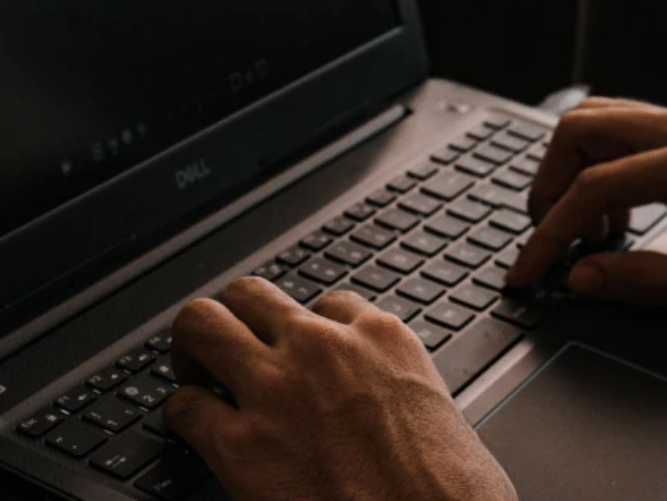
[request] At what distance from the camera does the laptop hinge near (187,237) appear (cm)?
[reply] 78.7 cm
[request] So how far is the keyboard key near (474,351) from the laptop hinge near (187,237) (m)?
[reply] 0.135 m
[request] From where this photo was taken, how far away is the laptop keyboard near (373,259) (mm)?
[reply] 781 mm
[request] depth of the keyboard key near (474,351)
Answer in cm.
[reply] 74.3 cm
